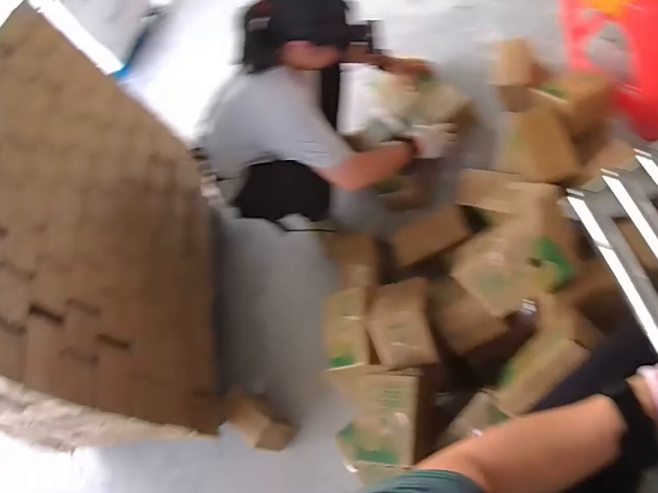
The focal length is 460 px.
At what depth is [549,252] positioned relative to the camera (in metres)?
0.716

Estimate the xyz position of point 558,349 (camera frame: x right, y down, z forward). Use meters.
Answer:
(0.345, 0.175, 0.641)

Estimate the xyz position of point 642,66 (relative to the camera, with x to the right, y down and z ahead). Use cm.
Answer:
(70.8, -39.7, 80.6)

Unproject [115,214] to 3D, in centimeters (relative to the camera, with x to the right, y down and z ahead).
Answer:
(-64.0, -6.5, 125.8)

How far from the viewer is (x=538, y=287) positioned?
2.477 feet

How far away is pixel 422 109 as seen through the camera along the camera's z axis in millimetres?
1326

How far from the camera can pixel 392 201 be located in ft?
4.175

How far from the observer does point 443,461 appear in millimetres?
325

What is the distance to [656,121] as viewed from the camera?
0.901 metres

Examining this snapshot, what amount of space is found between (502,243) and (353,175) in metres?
0.439

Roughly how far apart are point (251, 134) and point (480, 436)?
3.153 ft

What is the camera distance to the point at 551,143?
2.982 ft

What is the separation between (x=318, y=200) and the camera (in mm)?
1349

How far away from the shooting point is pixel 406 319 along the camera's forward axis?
85.8 centimetres
